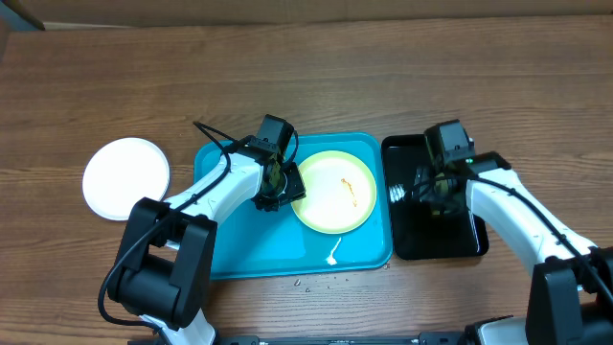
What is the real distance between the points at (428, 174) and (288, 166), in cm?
26.2
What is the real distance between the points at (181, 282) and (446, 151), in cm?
44.0
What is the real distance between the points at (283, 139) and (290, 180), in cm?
10.5
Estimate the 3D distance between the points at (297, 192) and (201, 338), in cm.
30.5
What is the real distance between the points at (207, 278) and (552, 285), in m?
0.36
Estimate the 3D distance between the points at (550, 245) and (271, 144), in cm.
43.2
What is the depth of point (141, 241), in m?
0.47
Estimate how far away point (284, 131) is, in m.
0.76
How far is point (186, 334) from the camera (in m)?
0.58
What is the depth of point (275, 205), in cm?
83.3
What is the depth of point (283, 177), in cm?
80.1
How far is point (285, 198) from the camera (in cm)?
82.4
